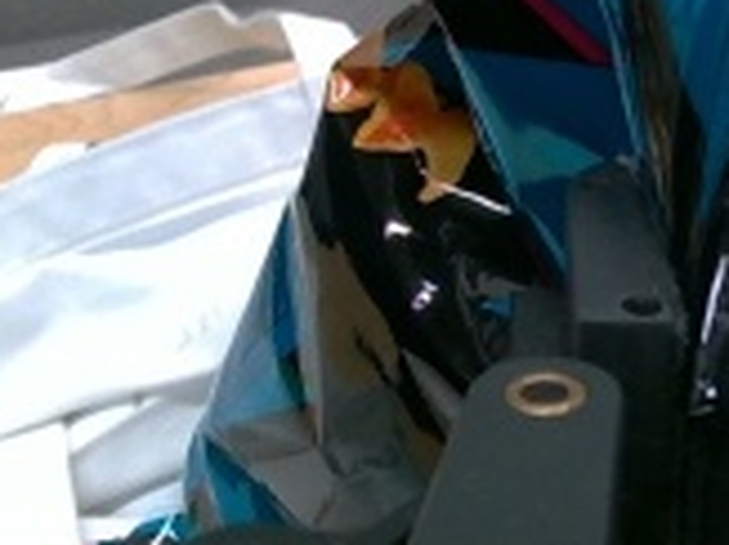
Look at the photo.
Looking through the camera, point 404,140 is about 14 cm away.
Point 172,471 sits 32 cm from the camera.
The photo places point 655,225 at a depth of 9 cm.
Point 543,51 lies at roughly 12 cm from the camera.
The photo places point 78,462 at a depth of 31 cm.
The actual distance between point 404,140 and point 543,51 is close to 3 cm.
